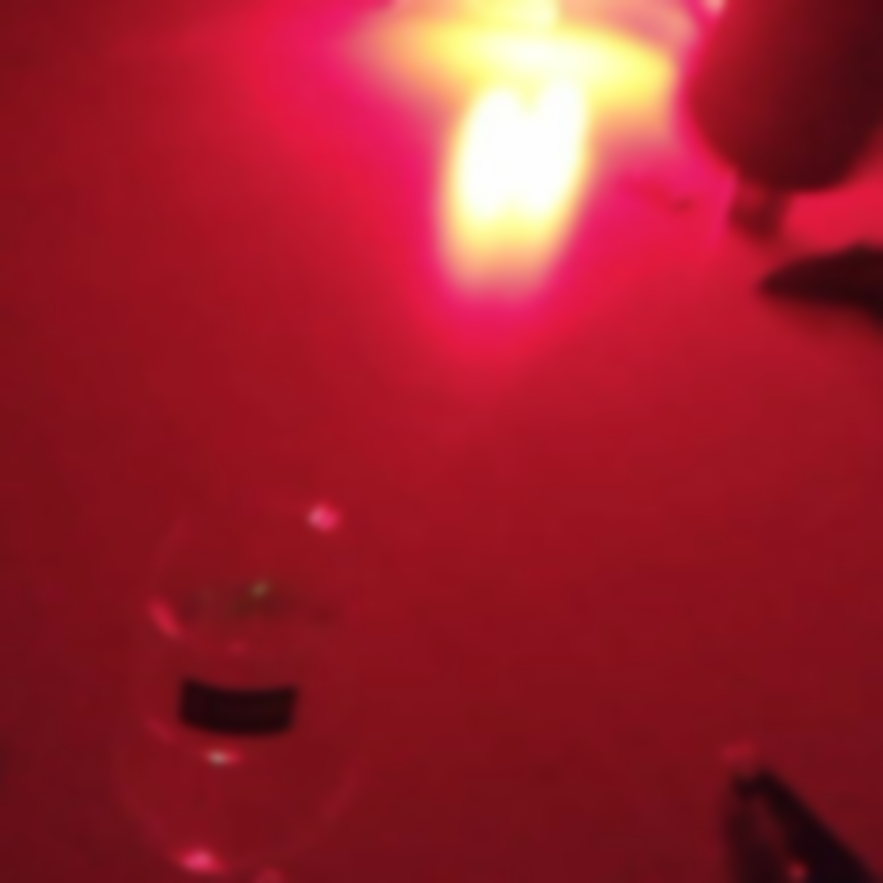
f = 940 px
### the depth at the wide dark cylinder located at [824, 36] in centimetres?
23.1 centimeters, roughly.

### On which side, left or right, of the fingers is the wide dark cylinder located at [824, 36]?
Hmm, right.

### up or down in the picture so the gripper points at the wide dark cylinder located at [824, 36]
I'd say up.

